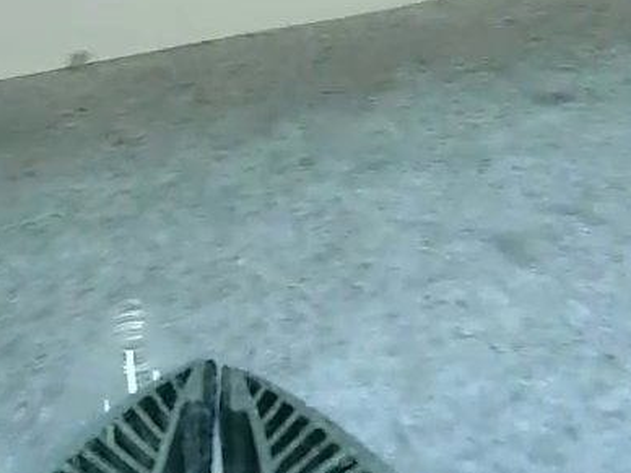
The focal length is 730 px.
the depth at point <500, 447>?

Approximately 21.1 cm.

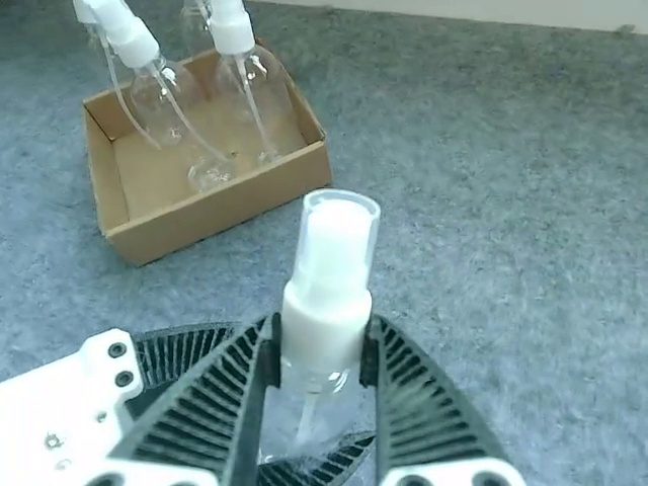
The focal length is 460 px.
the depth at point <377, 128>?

Approximately 33.6 cm.

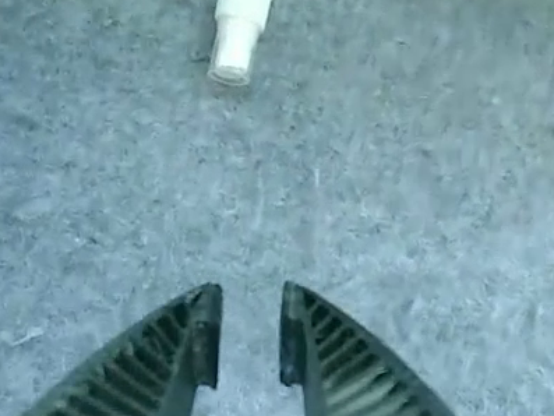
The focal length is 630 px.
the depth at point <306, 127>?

Approximately 27.0 cm.

